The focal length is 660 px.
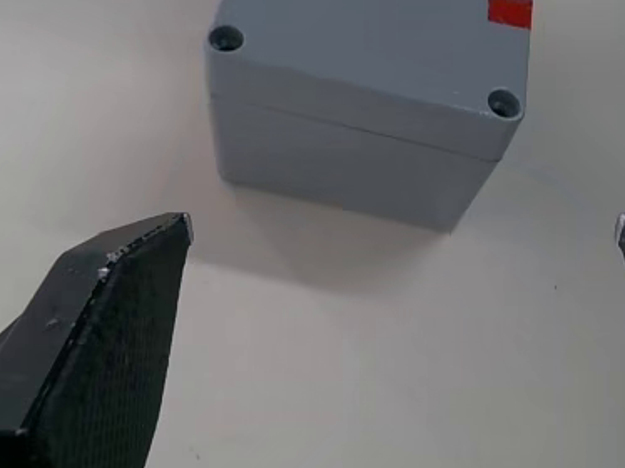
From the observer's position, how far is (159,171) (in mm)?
188

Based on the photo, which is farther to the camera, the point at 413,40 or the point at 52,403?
the point at 413,40

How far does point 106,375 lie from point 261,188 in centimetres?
12.1

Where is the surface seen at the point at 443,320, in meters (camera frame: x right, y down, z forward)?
(0.035, 0.022, 0.175)

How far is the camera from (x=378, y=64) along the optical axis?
143 mm

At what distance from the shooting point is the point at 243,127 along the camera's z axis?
0.162 meters

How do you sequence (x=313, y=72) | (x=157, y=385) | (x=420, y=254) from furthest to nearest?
(x=420, y=254) → (x=313, y=72) → (x=157, y=385)

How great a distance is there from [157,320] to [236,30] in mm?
79

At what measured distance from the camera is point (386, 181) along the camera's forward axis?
17.1cm

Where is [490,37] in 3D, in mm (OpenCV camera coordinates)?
(42, -46, 149)

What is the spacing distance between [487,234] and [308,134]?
6.2cm

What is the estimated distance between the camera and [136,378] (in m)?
0.078

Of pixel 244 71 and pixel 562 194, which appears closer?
pixel 244 71

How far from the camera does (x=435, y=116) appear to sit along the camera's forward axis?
0.470 ft

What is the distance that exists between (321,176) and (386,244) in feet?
0.090

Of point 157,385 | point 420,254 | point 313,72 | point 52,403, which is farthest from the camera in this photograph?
point 420,254

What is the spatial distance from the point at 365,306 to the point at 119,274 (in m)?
0.108

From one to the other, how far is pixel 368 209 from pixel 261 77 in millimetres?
57

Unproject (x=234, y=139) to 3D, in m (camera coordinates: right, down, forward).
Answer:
(-0.020, -0.024, 0.167)

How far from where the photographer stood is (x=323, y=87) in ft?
0.467

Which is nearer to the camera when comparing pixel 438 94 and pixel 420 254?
pixel 438 94

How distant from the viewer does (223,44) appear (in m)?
0.144

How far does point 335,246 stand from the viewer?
18.2cm
